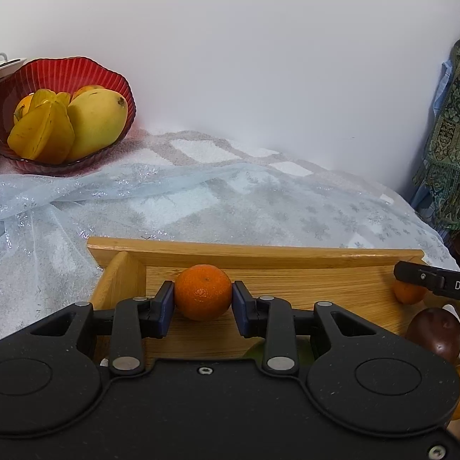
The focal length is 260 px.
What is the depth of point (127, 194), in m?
0.26
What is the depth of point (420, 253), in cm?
25.6
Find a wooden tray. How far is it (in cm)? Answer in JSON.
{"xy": [352, 278], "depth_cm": 22.5}
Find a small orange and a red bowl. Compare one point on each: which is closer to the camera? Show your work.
Small orange: pixel (203, 288), depth ~ 13.8 cm
Red bowl: pixel (69, 74), depth ~ 33.0 cm
Depths: 13.8 < 33.0
Answer: small orange
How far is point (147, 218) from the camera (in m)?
0.24
